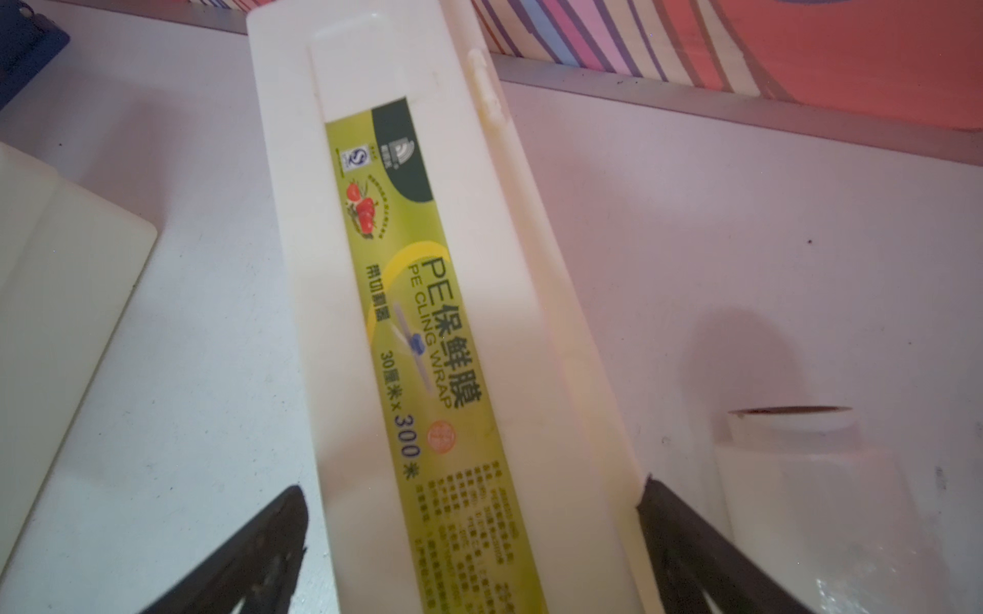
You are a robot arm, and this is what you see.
Robot, how far forward along the tool axis is the roll located at (797, 479) from your fingertips (centimetres)?
2
I need to center on the roll located at (797, 479). Shift left or right?
right
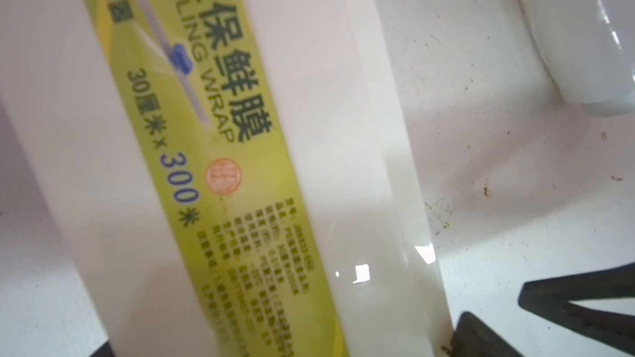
Robot, how far forward along the tool axis is the plastic wrap roll located at (591, 14) from your fingertips (centimetres)?
12
I need to center on the plastic wrap roll located at (591, 14). Shift left or right?
right
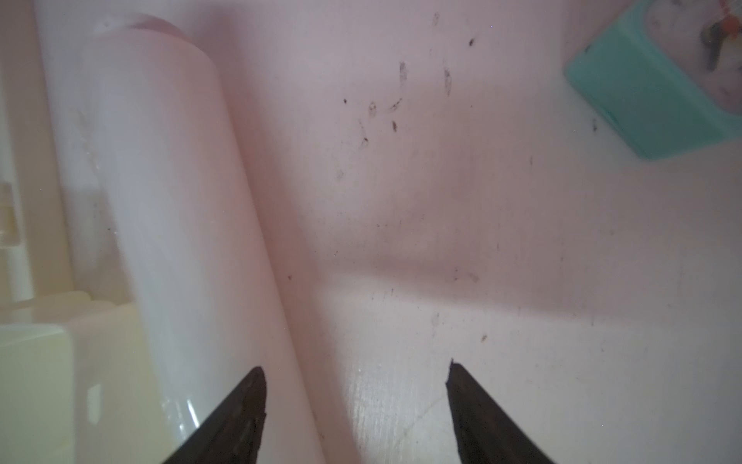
Robot, how far forward along the tool axis is the small teal box located at (649, 88) from your fingertips (centimetres)?
6
I need to center on the small teal box located at (649, 88). Shift left or right?
right
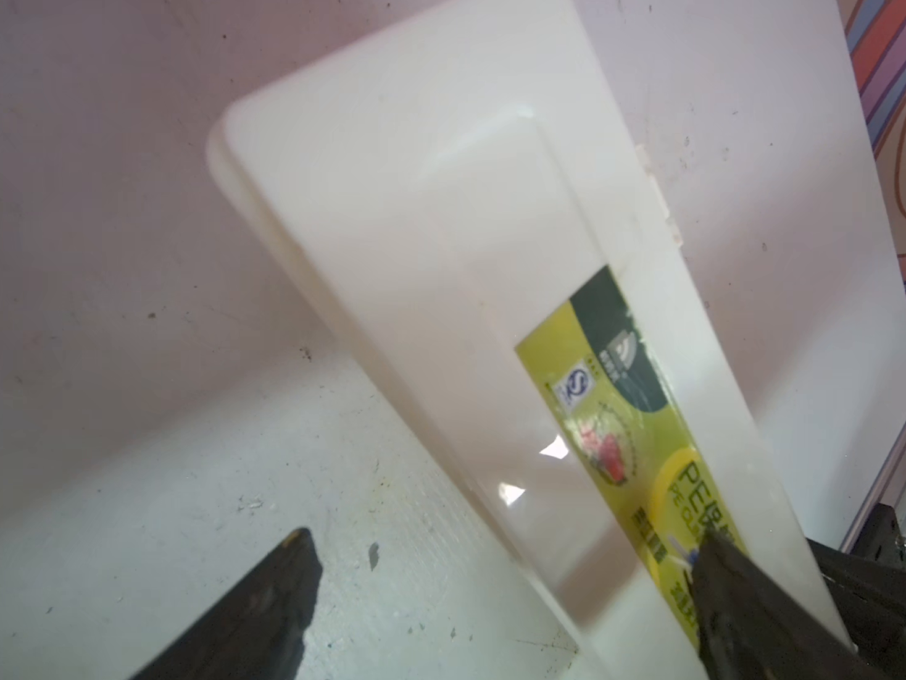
Robot, how far forward along the tool axis is the yellow label located at (603, 391) from your fingertips (centimetres)?
2
I need to center on the yellow label located at (603, 391). Shift left or right?
right
